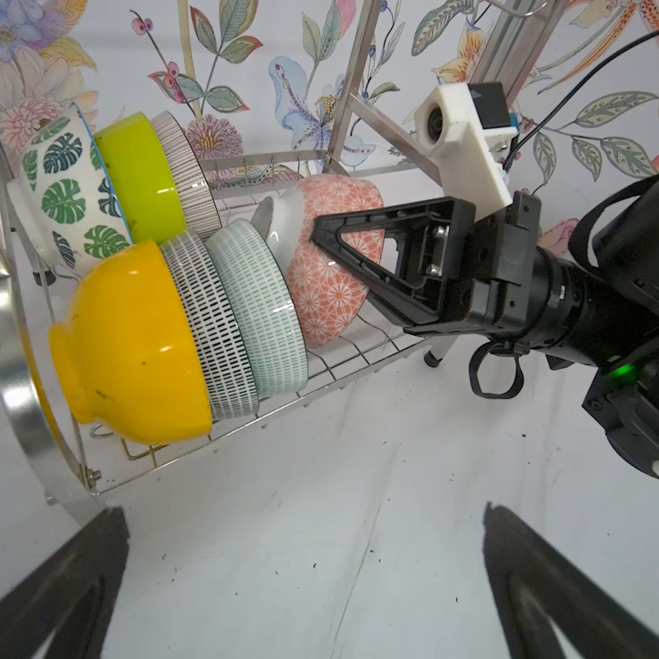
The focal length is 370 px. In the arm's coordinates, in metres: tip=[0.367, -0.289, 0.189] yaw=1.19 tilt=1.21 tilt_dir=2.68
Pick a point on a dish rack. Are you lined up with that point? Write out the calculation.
Dish rack: at (7, 319)
Where the gripper would land if it went straight down: (244, 620)
Error right in the picture ≈ -0.112 m
Error up in the picture ≈ 0.074 m
Picture right, in the arm's axes = (cos(yaw), sin(yaw)) = (cos(1.19), sin(1.19)) = (0.372, 0.928)
Picture up, in the arm's axes = (-sin(yaw), cos(yaw)) = (-0.928, 0.372)
Move = error right * picture right + error up * picture up = -0.112 * (0.372, 0.928) + 0.074 * (-0.928, 0.372) = (-0.110, -0.076) m
New position = tip + move = (0.367, -0.289) + (-0.110, -0.076) = (0.257, -0.365) m
Length of the move = sqrt((-0.110)^2 + (-0.076)^2) = 0.134 m
Lined up (within 0.02 m)? 0.134 >= 0.02, so no
